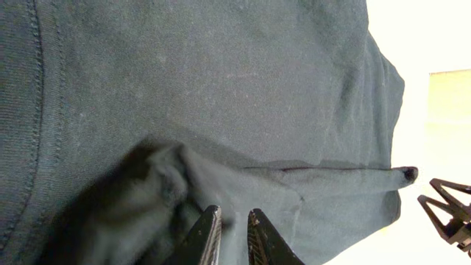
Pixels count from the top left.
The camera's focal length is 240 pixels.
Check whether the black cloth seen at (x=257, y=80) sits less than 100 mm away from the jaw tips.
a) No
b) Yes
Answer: a) No
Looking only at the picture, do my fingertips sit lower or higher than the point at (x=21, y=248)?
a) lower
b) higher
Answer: b) higher
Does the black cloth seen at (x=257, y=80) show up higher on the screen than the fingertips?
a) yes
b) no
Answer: a) yes
